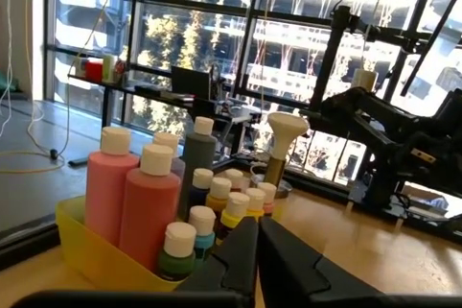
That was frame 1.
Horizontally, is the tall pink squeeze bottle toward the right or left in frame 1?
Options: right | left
left
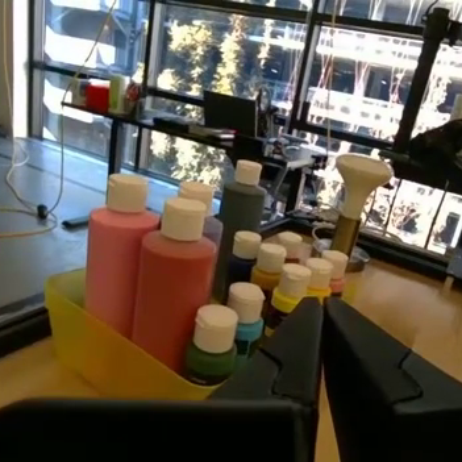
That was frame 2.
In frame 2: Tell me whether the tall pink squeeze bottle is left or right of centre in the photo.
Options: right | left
left
